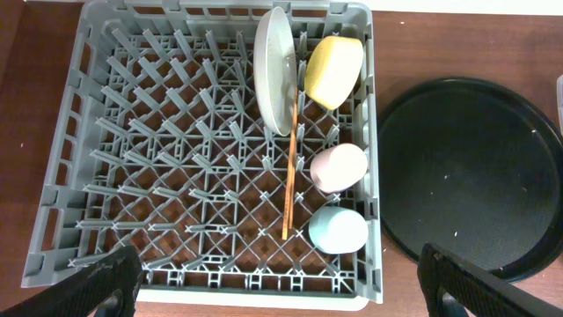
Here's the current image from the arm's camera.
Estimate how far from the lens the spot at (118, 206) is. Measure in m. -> 0.493
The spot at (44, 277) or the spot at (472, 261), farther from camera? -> spot at (472, 261)
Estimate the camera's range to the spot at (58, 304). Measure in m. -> 0.061
